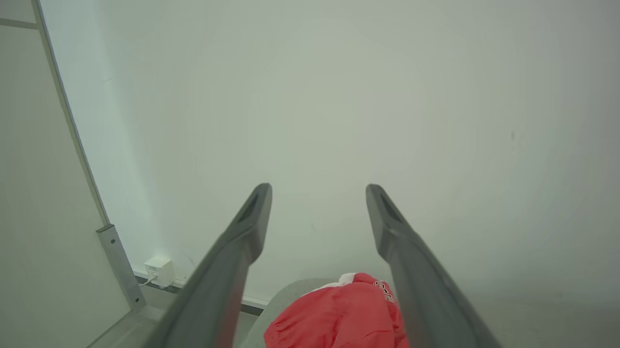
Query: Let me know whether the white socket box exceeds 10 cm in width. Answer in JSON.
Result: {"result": false}
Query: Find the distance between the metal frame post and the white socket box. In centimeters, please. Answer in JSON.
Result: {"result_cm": 12.6}
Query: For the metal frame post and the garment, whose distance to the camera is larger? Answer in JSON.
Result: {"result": "metal frame post"}
